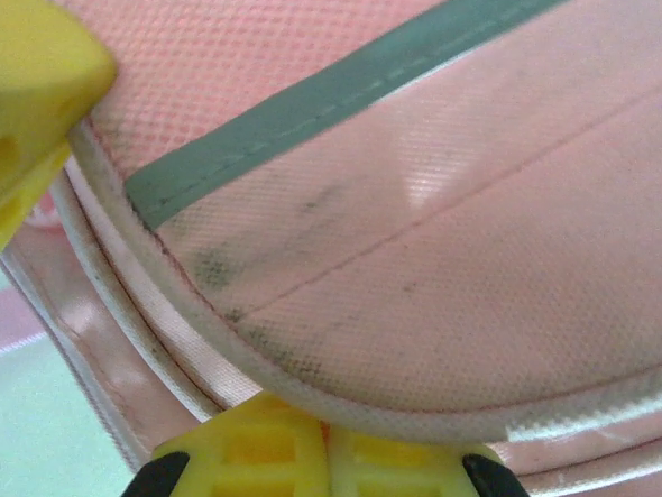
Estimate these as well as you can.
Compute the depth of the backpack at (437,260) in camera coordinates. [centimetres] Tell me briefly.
About 7.4 cm.

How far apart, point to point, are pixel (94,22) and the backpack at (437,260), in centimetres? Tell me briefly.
~7.0 cm

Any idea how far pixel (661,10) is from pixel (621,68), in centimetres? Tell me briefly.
Around 0.9 cm.

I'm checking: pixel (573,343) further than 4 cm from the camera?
yes

